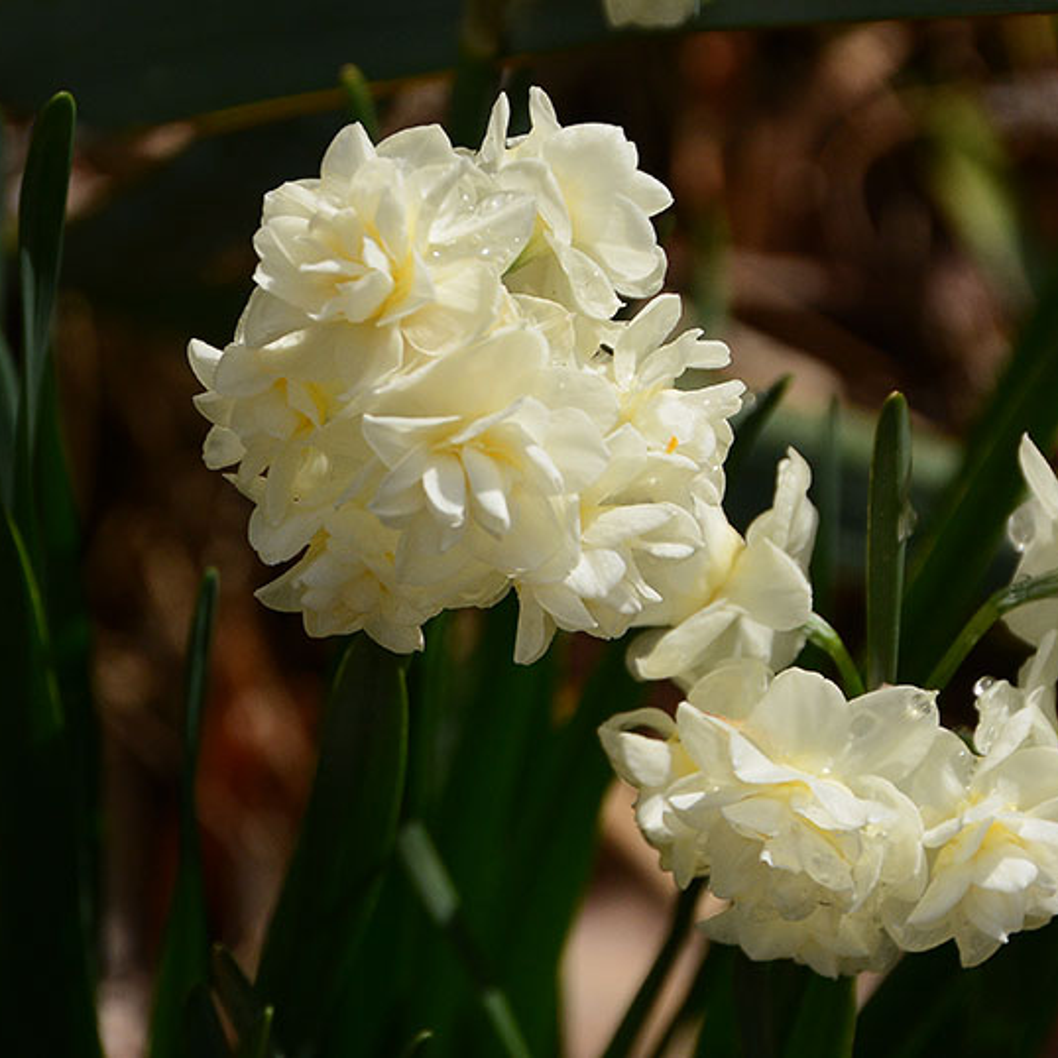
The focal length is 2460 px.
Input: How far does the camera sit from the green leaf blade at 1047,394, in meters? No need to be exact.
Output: The estimated depth of the green leaf blade at 1047,394 from the camera is 0.39 m.
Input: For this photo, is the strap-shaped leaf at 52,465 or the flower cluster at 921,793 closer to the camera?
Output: Comparing the strap-shaped leaf at 52,465 with the flower cluster at 921,793, the nearer to the camera is the flower cluster.
